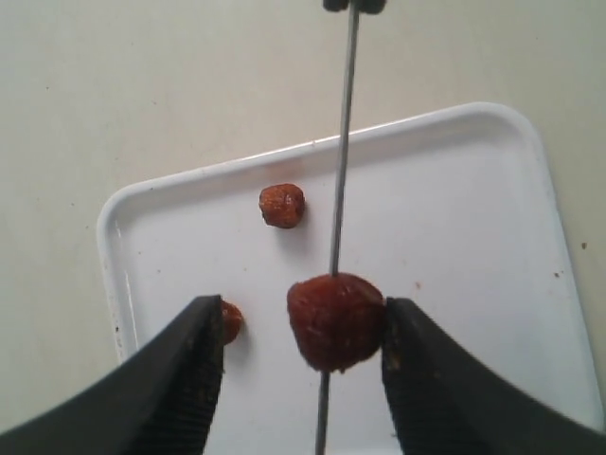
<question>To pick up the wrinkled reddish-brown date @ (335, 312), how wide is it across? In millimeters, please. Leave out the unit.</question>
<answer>23</answer>
